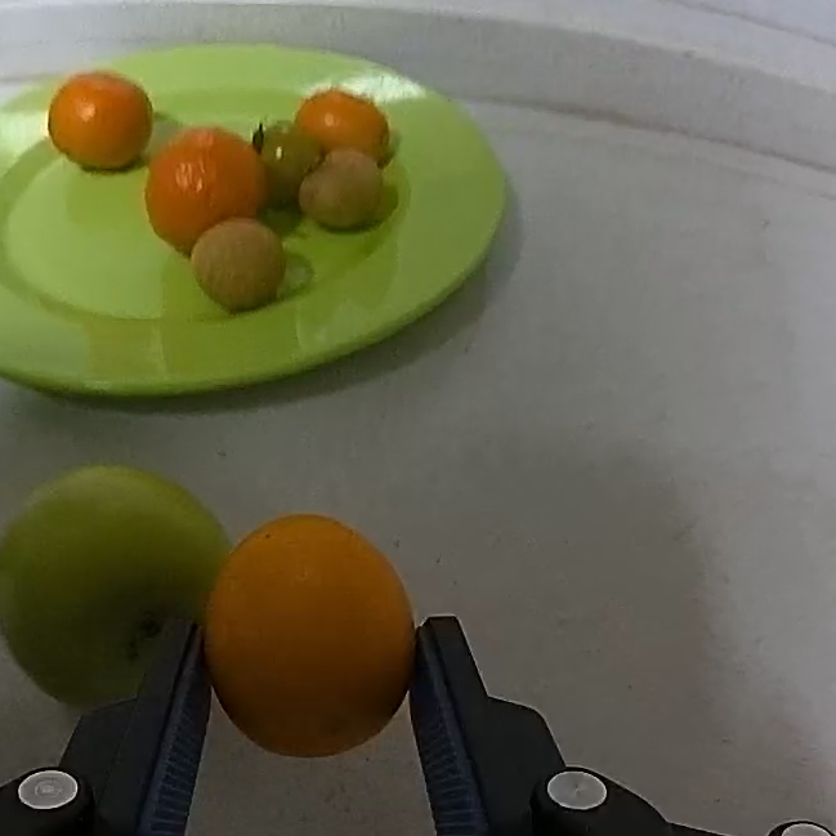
Prompt: Sweeping a vertical line from the image's left edge toward its right, would it reach the green apple seen at <107, 554> before the orange seen at <308, 612>?
Response: Yes

Prompt: Starting your eye at the orange seen at <308, 612> in the image and moving it to the green apple seen at <107, 554>, does your gaze move right or left?
Response: Left

Prompt: Which side edge, left or right, could the lime-green plate seen at <22, 263> reach with the shorter sideways trip?
Response: Left

Prompt: Which half of the photo should I crop off to remove the part of the lime-green plate seen at <22, 263>, right or left?
Response: Left

